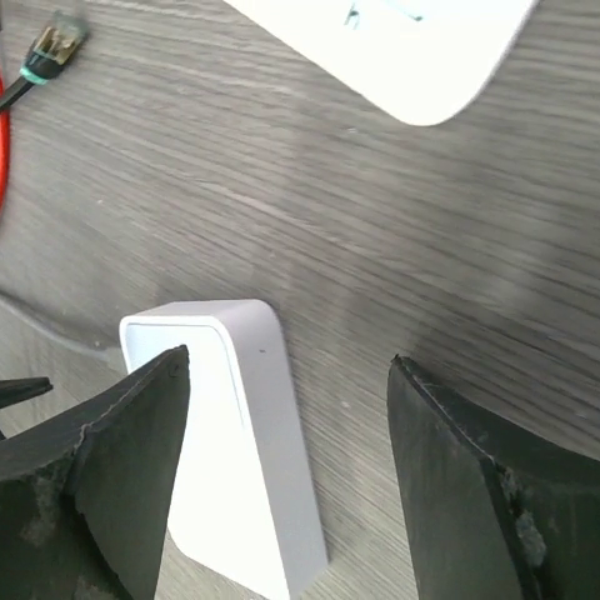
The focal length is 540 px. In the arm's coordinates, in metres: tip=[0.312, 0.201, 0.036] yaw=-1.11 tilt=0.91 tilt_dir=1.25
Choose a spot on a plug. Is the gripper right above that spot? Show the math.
Plug: at (53, 50)
Going straight down, the gripper lands at: (335, 340)
Error right in the picture ≈ -0.136 m
Error up in the picture ≈ 0.094 m
Picture right, in the arm's axes = (cos(yaw), sin(yaw)) = (cos(-1.11), sin(-1.11)) = (0.445, -0.896)
Picture up, in the arm's axes = (-sin(yaw), cos(yaw)) = (0.896, 0.445)
Move = error right * picture right + error up * picture up = -0.136 * (0.445, -0.896) + 0.094 * (0.896, 0.445) = (0.024, 0.164) m
New position = tip + move = (0.312, 0.201) + (0.024, 0.164) = (0.336, 0.365) m
Length of the move = sqrt(0.024^2 + 0.164^2) = 0.166 m
Lined up (within 0.02 m)? 0.166 >= 0.02, so no
